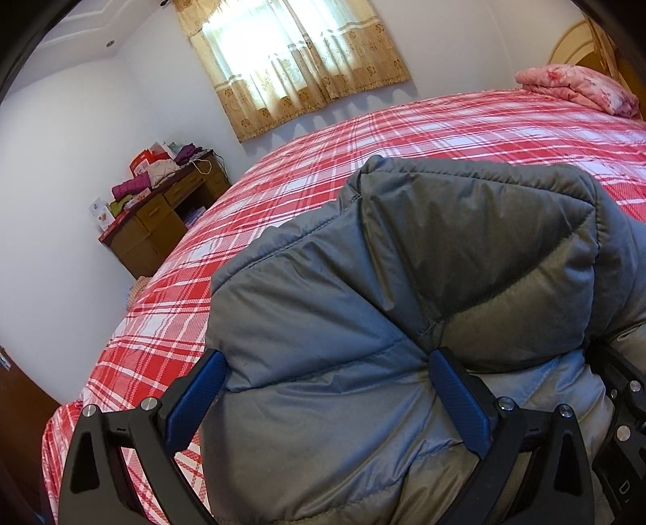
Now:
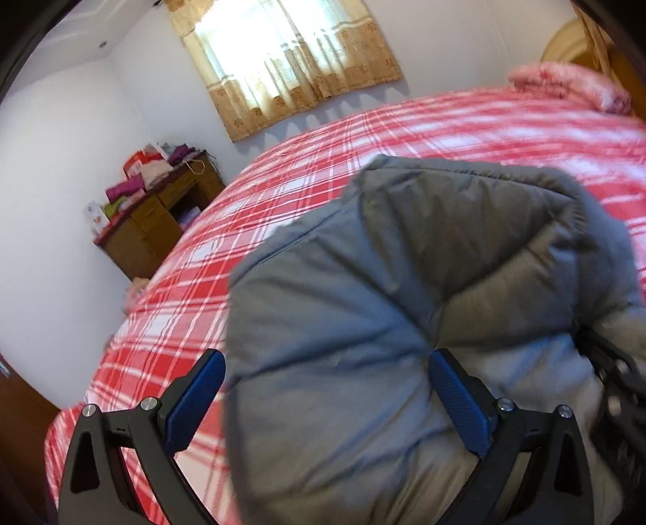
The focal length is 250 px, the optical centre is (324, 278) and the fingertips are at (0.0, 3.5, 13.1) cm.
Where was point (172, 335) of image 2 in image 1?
[165, 335]
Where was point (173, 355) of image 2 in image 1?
[165, 357]
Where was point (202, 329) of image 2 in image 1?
[194, 331]
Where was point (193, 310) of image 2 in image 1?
[187, 311]
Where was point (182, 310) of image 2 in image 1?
[177, 310]
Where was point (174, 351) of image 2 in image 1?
[166, 352]
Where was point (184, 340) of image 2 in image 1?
[176, 341]
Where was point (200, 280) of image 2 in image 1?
[196, 280]
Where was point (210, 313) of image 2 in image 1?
[203, 315]
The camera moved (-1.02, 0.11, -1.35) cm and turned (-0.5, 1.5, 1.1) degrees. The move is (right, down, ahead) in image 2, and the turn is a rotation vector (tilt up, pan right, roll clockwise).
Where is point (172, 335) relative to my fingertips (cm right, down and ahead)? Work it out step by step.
Same point in image 1: (165, 335)
Lens distortion: too large to triangulate
Depth by eye ≈ 26.3 cm
Right of the camera ≈ -18.9 cm
Down from the camera ≈ 7.0 cm
From the fingertips = (right, down, depth) - fingertips = (-18.9, 7.0, 26.3) - (0.0, 3.5, 13.1) = (-18.9, 3.5, 13.2) cm
Is that point where the fingertips would close? no
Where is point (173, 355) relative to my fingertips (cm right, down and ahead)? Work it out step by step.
Same point in image 1: (165, 357)
Lens distortion: too large to triangulate
Depth by eye ≈ 23.4 cm
Right of the camera ≈ -17.0 cm
Down from the camera ≈ 8.7 cm
From the fingertips = (right, down, depth) - fingertips = (-17.0, 8.7, 23.4) - (0.0, 3.5, 13.1) = (-17.0, 5.2, 10.3) cm
Is that point where the fingertips would close? no
